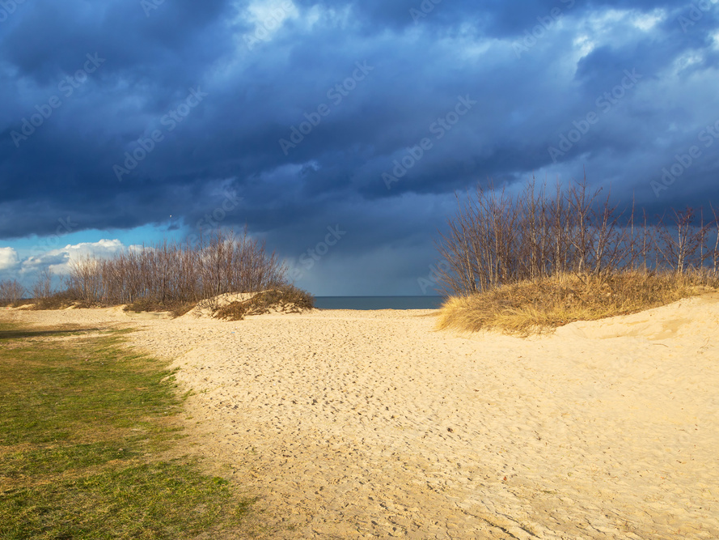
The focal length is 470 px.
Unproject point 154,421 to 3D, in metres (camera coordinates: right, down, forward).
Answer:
(-2.76, 2.04, 6.41)

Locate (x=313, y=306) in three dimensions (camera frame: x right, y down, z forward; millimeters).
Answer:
(-2464, 1967, 25409)

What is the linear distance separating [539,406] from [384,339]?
5807 millimetres

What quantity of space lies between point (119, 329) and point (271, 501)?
17009mm

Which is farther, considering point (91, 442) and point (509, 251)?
point (509, 251)

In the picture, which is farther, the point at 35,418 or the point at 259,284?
the point at 259,284

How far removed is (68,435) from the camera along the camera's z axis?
5.69m

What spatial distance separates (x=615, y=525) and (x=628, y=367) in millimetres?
5190

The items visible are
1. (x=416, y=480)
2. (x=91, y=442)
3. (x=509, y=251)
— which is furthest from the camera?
(x=509, y=251)

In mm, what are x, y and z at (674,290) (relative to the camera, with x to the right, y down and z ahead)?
(7262, 471, 10662)

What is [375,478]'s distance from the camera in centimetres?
450

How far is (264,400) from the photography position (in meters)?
7.27

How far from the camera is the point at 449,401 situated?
736 cm

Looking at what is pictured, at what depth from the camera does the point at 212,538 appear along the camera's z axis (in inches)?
130

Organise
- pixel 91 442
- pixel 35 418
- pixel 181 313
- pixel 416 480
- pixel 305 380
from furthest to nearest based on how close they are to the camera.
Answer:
pixel 181 313 > pixel 305 380 > pixel 35 418 > pixel 91 442 > pixel 416 480

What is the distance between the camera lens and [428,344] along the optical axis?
11.4m

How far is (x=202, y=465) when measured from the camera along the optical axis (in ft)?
15.6

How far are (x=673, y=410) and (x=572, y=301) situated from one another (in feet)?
16.3

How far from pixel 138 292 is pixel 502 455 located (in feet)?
120

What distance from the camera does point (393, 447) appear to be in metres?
5.40

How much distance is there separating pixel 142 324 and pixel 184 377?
1334 cm

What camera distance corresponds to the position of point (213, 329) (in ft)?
52.0
